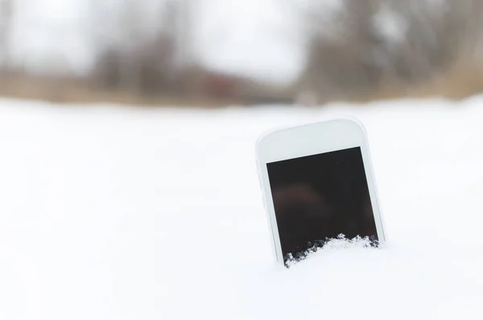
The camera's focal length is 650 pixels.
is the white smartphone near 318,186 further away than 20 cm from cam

yes

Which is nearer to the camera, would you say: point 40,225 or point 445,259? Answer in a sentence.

Point 445,259 is closest.

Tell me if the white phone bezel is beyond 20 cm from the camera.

yes

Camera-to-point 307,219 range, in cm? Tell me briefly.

Roughly 33.6 cm.

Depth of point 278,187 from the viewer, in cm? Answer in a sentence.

It's roughly 33.8 cm from the lens.

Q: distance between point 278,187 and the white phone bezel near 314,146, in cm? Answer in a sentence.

They're about 2.9 cm apart.

